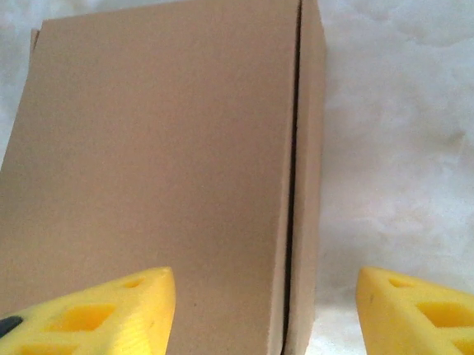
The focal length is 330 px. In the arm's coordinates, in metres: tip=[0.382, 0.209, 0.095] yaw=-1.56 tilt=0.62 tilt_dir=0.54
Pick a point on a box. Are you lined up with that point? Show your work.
Box: pixel (163, 148)
Going straight down, the gripper lands at: (289, 263)
Error right in the picture ≈ -0.053 m
Error up in the picture ≈ 0.044 m
Picture right, in the arm's axes = (cos(yaw), sin(yaw)) = (cos(-1.56), sin(-1.56)) = (0.011, -1.000)
Picture up, in the arm's axes = (-sin(yaw), cos(yaw)) = (1.000, 0.011)
Move = error right × picture right + error up × picture up = -0.053 × (0.011, -1.000) + 0.044 × (1.000, 0.011) = (0.043, 0.053) m
Target = tip + move = (0.382, 0.209) + (0.043, 0.053) = (0.425, 0.262) m
Length of the move = √(0.043² + 0.053²) = 0.068 m
Lined up (within 0.02 m)? 0.068 ≥ 0.02, so no
